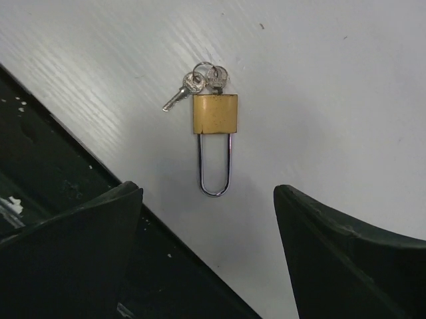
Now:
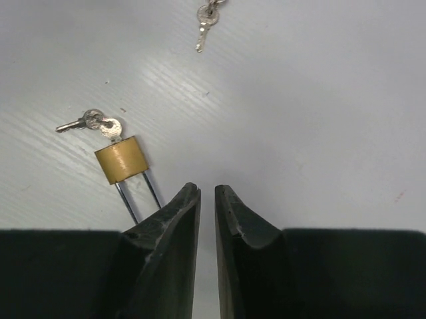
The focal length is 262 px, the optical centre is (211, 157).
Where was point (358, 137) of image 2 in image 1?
out of view
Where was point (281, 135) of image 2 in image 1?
[395, 102]
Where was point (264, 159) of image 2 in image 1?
[373, 121]
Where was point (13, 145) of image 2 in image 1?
[140, 27]
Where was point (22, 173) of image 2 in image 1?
[140, 61]
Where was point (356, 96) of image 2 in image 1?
out of view
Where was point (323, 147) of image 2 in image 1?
out of view
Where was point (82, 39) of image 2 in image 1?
out of view
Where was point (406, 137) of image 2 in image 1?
out of view
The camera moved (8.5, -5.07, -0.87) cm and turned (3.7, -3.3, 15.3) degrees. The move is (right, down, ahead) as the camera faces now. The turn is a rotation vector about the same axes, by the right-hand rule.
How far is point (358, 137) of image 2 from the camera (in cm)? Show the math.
In image 1: out of view, so can't triangulate
Estimated depth ~ 21.2 cm
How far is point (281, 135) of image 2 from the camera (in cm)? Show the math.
In image 1: (395, 102)
Lens distortion: small
With the camera's turn undone = (395, 102) rotated by (-3.7, 3.3, -15.3) degrees = (395, 68)
Parallax in x = 395 - 281 = 114 px
Pixels from centre = 395 - 211 = 184 px
Depth = (focal length * move right - pixels from centre * move ahead) / parallax = (262 * 8.5 - 184 * (-0.87)) / 114 = (2227 - (-160.08)) / 114 = 2387.08 / 114 = 20.9 cm
